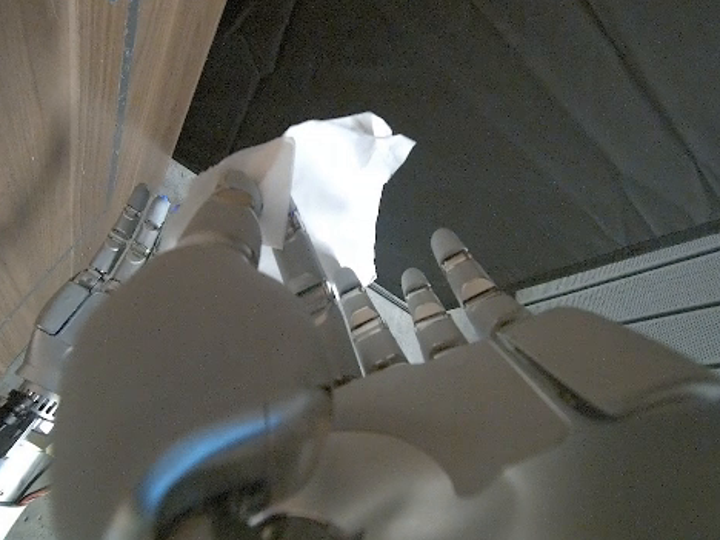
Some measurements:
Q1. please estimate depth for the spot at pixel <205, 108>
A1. approximately 731 millimeters

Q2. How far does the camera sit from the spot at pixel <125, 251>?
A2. approximately 316 millimeters

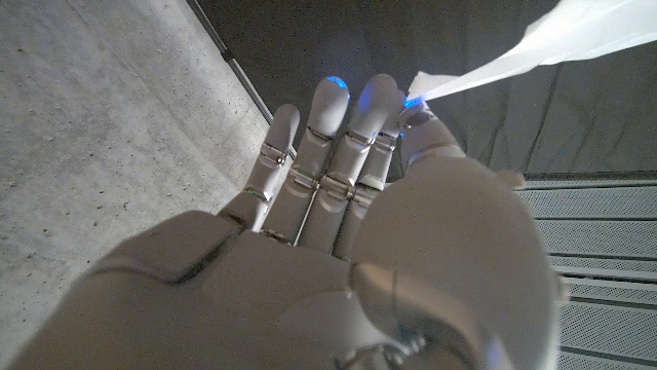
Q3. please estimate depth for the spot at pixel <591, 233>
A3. approximately 1123 millimeters

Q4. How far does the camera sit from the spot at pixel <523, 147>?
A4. approximately 625 millimeters

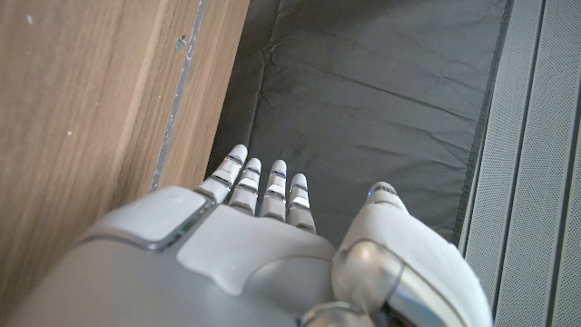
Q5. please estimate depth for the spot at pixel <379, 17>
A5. approximately 624 millimeters

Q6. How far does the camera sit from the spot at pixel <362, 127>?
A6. approximately 609 millimeters

